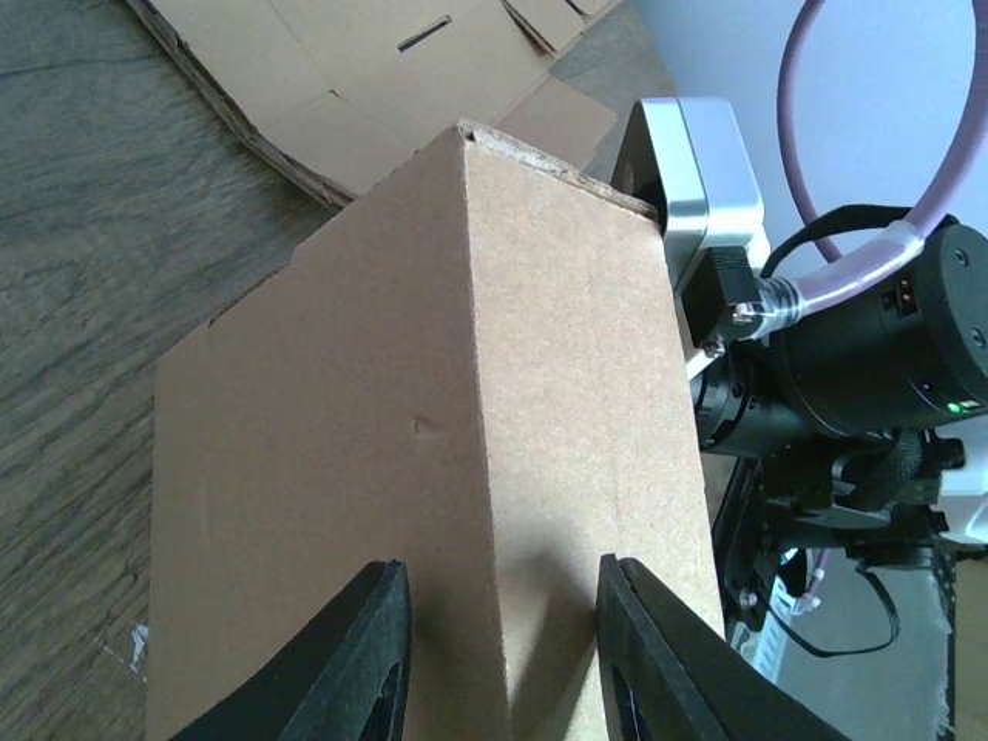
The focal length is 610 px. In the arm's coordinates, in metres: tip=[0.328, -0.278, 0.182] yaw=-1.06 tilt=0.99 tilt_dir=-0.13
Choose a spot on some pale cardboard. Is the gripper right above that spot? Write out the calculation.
Pale cardboard: at (451, 394)
Where the gripper would land: (504, 596)
Error right in the picture ≈ -0.014 m
Error up in the picture ≈ 0.030 m
Picture right, in the arm's axes = (cos(yaw), sin(yaw)) = (cos(-1.06), sin(-1.06)) = (0.489, -0.872)
Picture up, in the arm's axes = (-sin(yaw), cos(yaw)) = (0.872, 0.489)
Move = error right · picture right + error up · picture up = -0.014 · (0.489, -0.872) + 0.030 · (0.872, 0.489) = (0.019, 0.027) m
New position = tip + move = (0.328, -0.278) + (0.019, 0.027) = (0.347, -0.251) m
Distance to move = √(0.019² + 0.027²) = 0.033 m
Lined up (within 0.02 m)? 0.033 ≥ 0.02, so no
